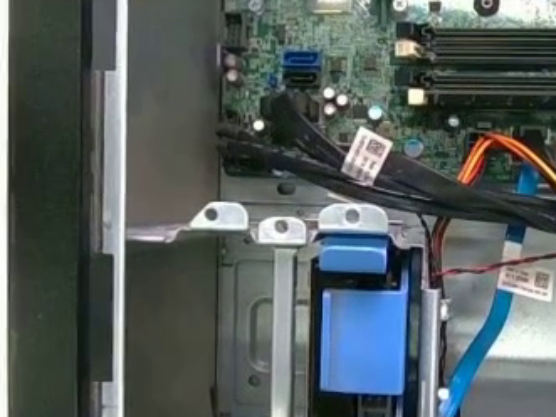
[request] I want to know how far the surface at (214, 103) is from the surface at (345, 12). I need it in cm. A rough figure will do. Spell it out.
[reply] seven centimetres
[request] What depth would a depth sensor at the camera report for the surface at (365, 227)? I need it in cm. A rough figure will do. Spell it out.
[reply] sixteen centimetres
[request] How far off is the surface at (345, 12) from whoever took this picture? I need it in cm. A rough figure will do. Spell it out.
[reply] thirty-one centimetres
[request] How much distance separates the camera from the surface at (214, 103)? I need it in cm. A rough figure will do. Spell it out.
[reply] thirty-one centimetres
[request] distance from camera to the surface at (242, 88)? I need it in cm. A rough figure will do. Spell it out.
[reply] thirty-two centimetres
